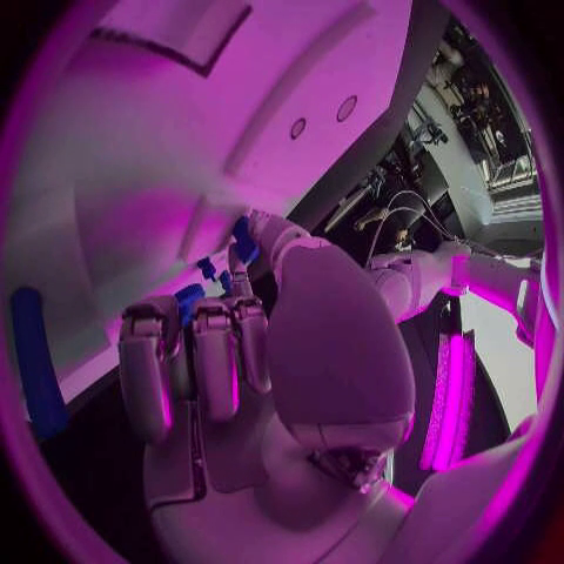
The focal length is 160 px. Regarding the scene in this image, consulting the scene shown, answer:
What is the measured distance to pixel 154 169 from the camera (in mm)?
46

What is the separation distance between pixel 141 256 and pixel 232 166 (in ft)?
0.222

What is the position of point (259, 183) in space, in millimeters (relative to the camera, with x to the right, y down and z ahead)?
(-13, -56, 104)

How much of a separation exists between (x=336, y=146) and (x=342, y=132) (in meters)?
0.019

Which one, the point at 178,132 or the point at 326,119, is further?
the point at 326,119

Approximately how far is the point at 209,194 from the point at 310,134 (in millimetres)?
78

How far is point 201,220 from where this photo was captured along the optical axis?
8.9 cm

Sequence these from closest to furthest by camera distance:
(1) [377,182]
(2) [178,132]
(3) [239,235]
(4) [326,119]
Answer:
(2) [178,132] < (4) [326,119] < (3) [239,235] < (1) [377,182]

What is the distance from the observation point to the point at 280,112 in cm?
6.2

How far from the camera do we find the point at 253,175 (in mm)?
91

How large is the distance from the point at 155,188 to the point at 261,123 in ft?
0.183

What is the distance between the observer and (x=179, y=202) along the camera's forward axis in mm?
70

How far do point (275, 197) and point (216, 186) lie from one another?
73 mm

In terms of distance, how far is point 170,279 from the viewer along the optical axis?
0.391ft

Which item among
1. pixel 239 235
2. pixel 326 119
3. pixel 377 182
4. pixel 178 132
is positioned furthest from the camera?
pixel 377 182

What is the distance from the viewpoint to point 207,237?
0.109m

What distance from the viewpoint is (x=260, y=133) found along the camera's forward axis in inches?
2.62

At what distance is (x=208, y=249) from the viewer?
12.2 cm

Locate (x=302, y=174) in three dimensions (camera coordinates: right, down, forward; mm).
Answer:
(24, -85, 142)

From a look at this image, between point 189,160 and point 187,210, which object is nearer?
point 189,160

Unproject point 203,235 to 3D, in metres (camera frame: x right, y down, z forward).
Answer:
(-0.053, -0.026, 0.103)

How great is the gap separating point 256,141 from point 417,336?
95.07 inches
